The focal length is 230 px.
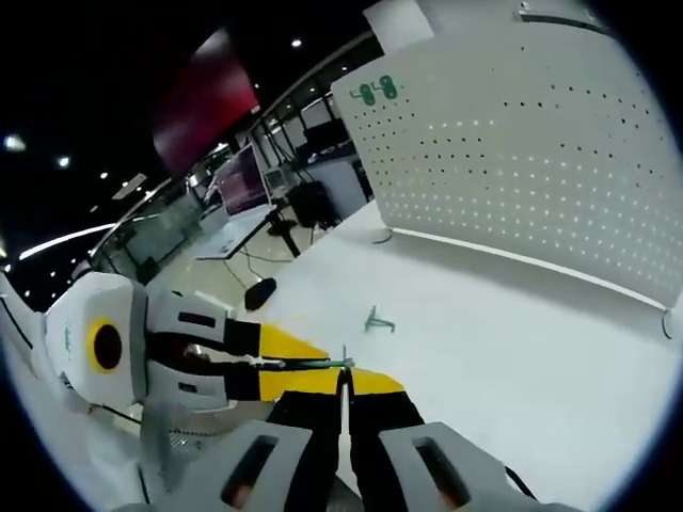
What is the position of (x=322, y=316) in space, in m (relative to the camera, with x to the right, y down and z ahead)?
(-0.040, 0.095, 0.400)

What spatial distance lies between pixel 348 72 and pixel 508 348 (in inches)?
176.20

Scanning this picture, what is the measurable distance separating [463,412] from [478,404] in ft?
0.062

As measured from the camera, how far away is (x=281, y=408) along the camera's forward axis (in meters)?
0.063

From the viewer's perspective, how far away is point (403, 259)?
440 millimetres

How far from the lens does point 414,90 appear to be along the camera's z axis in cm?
25.9

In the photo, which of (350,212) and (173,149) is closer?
(173,149)

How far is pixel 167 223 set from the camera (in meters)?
4.165

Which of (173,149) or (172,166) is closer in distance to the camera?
(173,149)

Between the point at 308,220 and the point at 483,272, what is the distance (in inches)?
102.75

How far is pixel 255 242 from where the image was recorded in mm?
3364

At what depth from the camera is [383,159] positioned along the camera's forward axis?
16.20 inches

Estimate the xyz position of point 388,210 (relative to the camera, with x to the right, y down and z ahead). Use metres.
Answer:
(0.101, -0.123, 0.502)

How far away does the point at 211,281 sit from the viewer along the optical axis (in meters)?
2.823

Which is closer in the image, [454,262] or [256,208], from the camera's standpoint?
[454,262]

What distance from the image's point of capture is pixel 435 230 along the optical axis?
43.4 centimetres

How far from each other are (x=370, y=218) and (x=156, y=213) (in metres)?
5.809

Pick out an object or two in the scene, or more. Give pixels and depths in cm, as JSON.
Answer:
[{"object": "desk", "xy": [512, 352], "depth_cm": 20.7}, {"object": "thin green bar", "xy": [316, 364], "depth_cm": 13.5}, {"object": "pegboard", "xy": [512, 160], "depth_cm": 22.5}]
